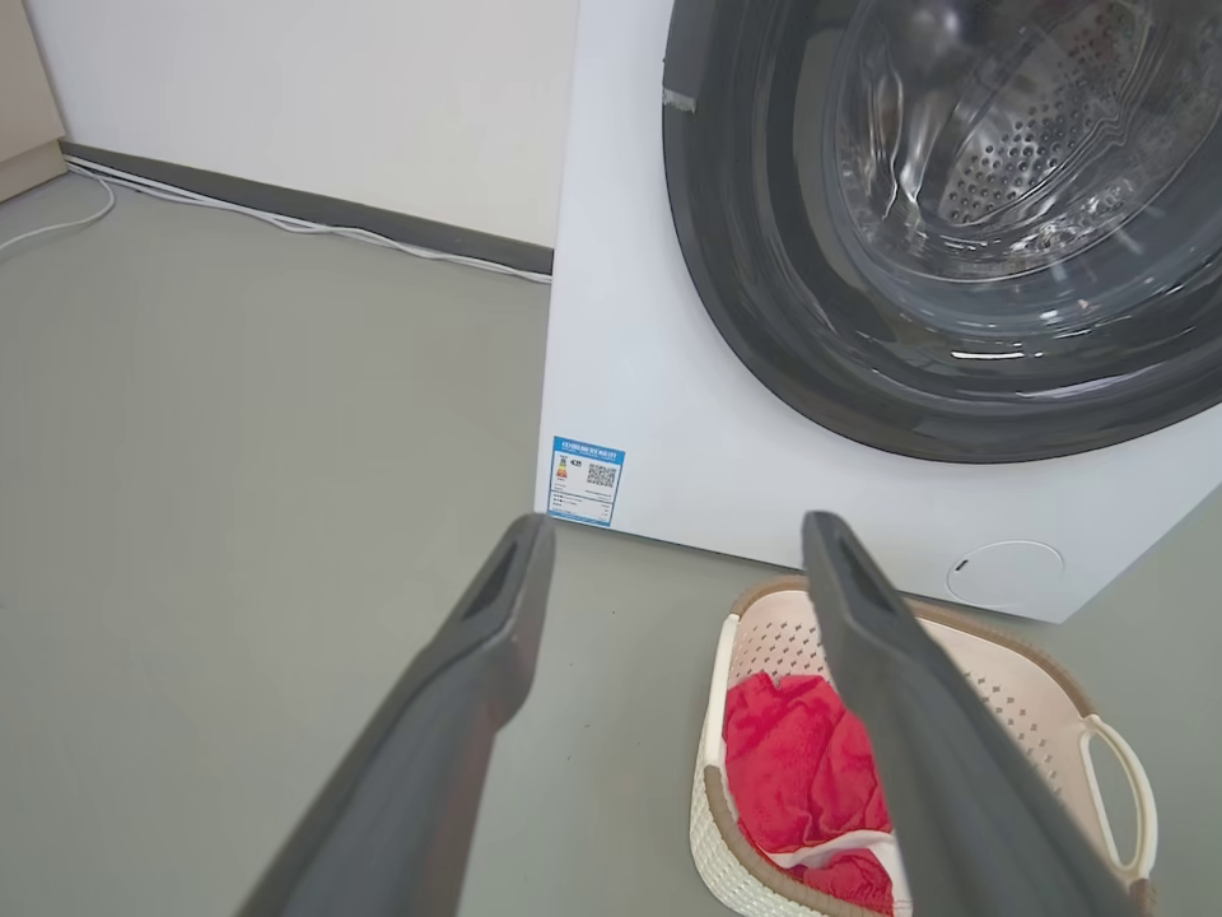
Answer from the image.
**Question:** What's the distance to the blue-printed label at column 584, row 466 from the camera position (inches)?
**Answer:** 25.4

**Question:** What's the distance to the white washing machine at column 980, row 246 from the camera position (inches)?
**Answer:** 19.1

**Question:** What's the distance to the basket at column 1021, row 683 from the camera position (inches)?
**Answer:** 21.1

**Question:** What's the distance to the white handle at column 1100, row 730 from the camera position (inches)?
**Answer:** 18.3

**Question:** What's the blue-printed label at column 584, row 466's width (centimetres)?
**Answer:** 7.3

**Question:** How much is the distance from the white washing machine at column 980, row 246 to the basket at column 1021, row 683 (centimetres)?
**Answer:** 36.6

